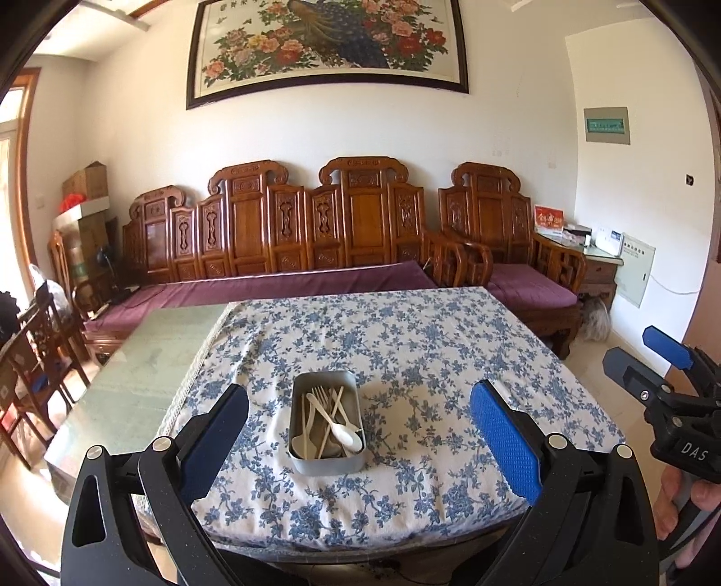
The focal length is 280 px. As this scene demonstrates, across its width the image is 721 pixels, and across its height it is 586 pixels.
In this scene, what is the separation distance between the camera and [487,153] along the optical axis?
58.27 inches

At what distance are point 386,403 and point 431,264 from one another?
1056 mm

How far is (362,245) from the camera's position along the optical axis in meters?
1.58

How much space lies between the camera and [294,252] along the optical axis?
5.125 ft

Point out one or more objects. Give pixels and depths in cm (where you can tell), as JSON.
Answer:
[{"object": "carved wooden sofa", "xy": [293, 235], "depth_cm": 154.0}, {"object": "blue-flowered tablecloth", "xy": [428, 352], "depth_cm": 68.3}, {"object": "armchair", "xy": [509, 253], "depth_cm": 163.3}, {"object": "grey metal tin", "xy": [326, 462], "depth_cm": 36.7}, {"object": "glass-topped table", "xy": [144, 379]}]

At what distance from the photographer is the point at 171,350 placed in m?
0.69

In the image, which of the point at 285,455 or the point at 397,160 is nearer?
the point at 285,455

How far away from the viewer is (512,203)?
1557 mm

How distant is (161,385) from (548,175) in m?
2.44

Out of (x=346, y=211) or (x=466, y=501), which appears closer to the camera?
(x=466, y=501)

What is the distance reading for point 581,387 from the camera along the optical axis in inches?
19.69

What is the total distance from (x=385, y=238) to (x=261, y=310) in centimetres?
92.6

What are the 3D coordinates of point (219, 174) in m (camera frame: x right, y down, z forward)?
(-0.857, -0.804, 1.392)

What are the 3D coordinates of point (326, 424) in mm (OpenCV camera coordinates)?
(-62, 216, 474)

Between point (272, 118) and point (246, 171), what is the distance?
14.53 inches

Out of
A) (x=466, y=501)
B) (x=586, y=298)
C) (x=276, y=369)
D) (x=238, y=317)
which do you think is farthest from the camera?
(x=586, y=298)

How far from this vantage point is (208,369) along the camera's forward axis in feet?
2.04

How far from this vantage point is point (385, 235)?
157.7cm
